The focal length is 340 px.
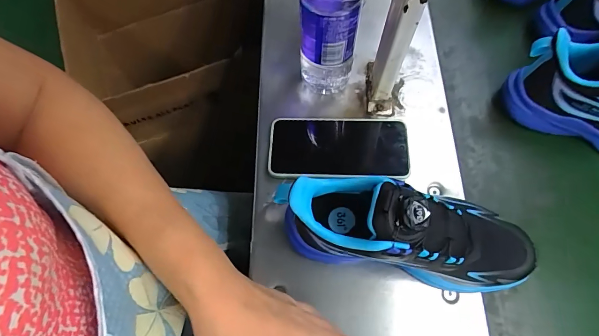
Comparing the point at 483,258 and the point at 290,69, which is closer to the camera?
the point at 483,258

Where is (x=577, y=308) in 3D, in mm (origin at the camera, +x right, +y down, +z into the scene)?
(286, 144, 353)

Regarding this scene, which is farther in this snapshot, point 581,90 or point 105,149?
point 581,90

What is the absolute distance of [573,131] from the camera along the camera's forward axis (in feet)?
1.336

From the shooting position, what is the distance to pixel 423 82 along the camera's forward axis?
444 mm

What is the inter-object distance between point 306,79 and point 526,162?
0.283m

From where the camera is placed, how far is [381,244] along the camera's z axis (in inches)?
10.56

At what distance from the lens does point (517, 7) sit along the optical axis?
1.663 feet

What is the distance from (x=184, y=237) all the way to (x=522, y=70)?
16.98 inches

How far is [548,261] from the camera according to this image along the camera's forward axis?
14.35 inches

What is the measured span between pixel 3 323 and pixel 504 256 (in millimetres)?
346

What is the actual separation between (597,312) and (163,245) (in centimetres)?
42.6

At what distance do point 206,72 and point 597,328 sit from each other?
2.241ft

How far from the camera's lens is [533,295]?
1.164 feet

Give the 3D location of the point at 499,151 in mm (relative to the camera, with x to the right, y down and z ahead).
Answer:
(244, -20, 419)

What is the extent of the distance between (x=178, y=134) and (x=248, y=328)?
2.102ft

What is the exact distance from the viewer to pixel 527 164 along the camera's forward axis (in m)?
0.409

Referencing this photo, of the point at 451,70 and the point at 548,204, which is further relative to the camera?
the point at 451,70

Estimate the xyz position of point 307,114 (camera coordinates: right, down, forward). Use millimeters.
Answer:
(9, -66, 421)

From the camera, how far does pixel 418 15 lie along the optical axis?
30.3 centimetres

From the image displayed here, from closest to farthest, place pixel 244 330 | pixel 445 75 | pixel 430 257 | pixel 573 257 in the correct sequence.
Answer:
1. pixel 244 330
2. pixel 430 257
3. pixel 573 257
4. pixel 445 75

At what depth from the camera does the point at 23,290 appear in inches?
5.25

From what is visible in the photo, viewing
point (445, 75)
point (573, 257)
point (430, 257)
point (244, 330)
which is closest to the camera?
point (244, 330)
